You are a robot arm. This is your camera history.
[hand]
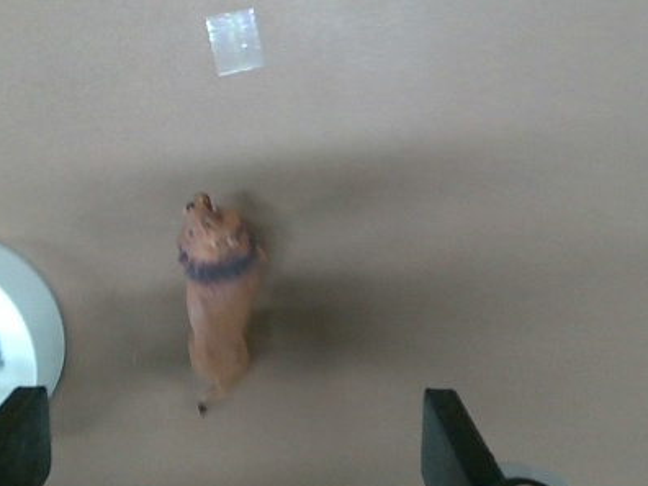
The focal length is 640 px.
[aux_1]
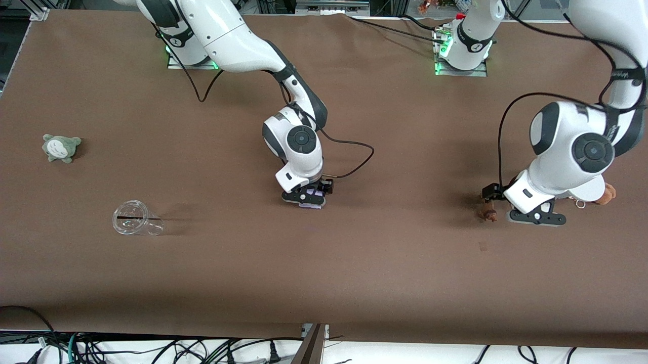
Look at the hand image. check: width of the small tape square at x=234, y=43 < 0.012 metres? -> No.
